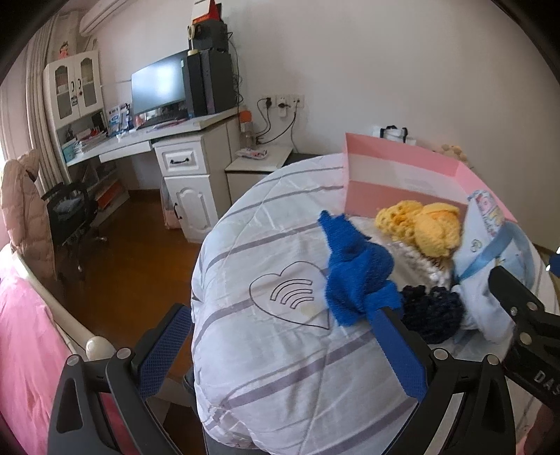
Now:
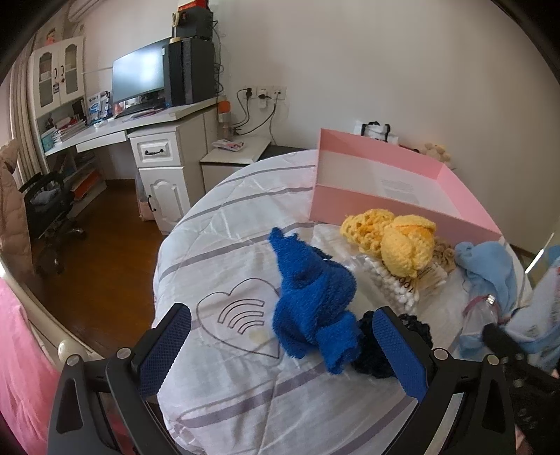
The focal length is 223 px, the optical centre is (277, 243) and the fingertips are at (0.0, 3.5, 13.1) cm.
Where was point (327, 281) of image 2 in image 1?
[371, 253]
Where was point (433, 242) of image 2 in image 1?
[459, 224]
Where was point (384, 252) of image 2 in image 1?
[419, 236]
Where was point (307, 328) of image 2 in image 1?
[356, 295]
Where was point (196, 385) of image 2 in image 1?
[250, 359]
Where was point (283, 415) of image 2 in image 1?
[335, 382]
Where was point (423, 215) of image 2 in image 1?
[448, 203]
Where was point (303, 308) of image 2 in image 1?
[353, 276]
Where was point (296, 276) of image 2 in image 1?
[346, 249]
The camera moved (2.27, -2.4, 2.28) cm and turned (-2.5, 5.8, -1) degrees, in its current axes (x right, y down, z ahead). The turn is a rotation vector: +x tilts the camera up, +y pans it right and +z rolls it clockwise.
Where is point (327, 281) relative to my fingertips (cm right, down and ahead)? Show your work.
Same point in image 1: (371, 253)
Lens distortion: small
Corrected for the turn = (371, 253) rotated by (2.5, -5.8, 1) degrees = (345, 244)
Shift in y = 244 - 281 = -37 px
Pixels from centre = 244 - 243 = 1 px
Depth = (focal length * move down - pixels from centre * move ahead) / shift = (223 * (-2.4) - 1 * 2.28) / (-37) = (-535.2 - 2.28) / (-37) = -537.48 / (-37) = 14.5 cm
Right of the camera = (x - centre x) * depth / focal length = (327 - 277) * 14.5 / 223 = 3.3 cm
Down from the camera = (y - centre y) * depth / focal length = (281 - 243) * 14.5 / 223 = 2.5 cm
Offset = (right, down, depth) - fingertips = (3.3, 2.5, 14.5) - (0.0, 3.5, 13.1) = (3.3, -1.0, 1.4) cm
Between the fingers? no
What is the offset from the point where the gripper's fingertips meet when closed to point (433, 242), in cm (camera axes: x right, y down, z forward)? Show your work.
Same point in image 1: (459, 224)
Lens distortion: too large to triangulate
Depth by eye ~ 16.8 cm
Right of the camera ~ 14.3 cm
Down from the camera ~ 0.0 cm
Offset = (right, down, depth) - fingertips = (14.3, 0.0, 16.8) - (0.0, 3.5, 13.1) = (14.3, -3.5, 3.7) cm
Between the fingers? no
